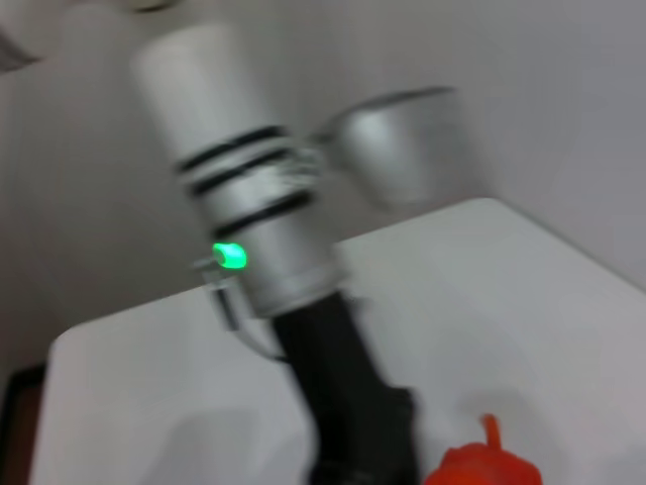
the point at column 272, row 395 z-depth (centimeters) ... 54.8
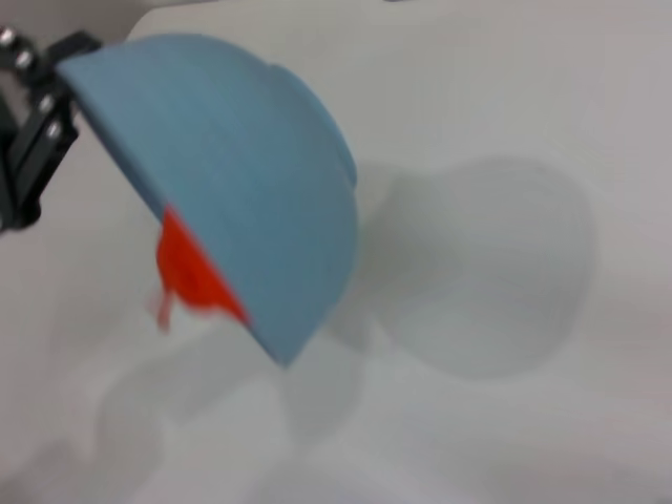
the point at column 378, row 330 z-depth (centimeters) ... 38.2
